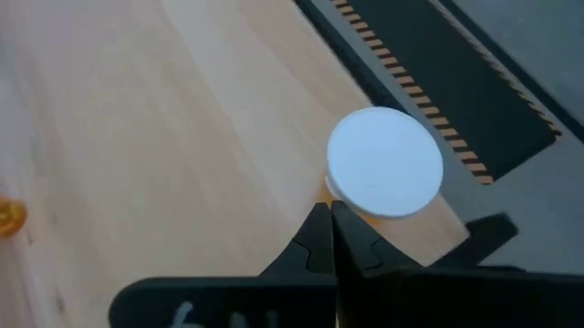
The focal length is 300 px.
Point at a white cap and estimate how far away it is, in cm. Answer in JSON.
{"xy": [384, 156], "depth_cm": 11.6}
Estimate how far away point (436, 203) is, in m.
0.18
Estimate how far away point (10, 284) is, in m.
0.28
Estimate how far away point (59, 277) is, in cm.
28.4
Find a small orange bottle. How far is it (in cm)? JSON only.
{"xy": [13, 209], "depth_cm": 29.7}
